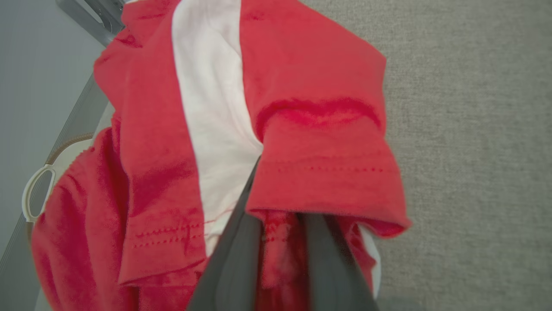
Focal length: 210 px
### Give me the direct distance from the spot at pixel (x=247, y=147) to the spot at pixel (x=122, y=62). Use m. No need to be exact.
0.11 m

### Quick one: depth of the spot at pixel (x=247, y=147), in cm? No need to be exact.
10 cm

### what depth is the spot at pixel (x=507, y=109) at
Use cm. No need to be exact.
10 cm

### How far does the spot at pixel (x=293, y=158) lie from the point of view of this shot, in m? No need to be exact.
0.08 m

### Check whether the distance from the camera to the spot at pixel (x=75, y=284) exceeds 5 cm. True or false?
true

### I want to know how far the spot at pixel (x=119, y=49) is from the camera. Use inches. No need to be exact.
6 in

